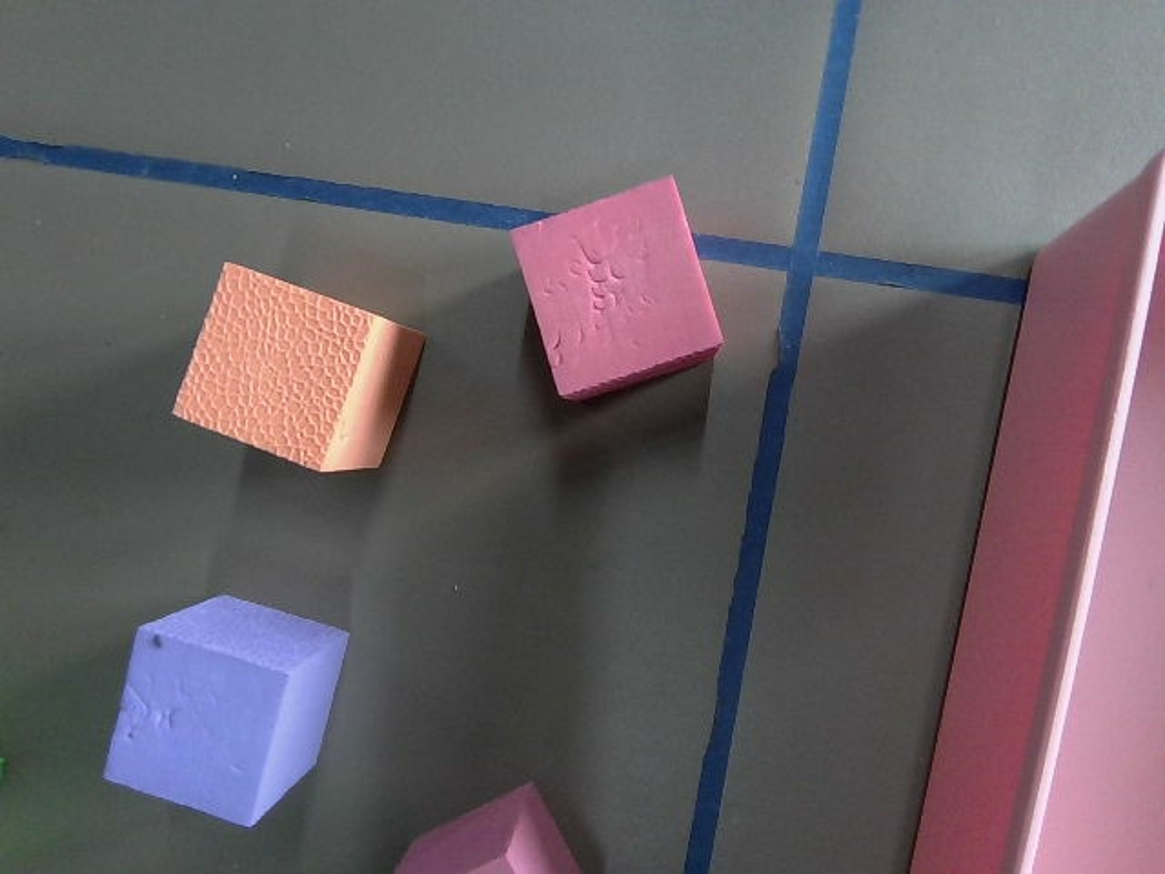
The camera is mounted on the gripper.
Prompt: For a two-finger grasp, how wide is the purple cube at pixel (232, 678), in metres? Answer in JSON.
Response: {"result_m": 0.080}

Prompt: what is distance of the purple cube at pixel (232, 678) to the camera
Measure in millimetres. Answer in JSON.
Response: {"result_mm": 305}

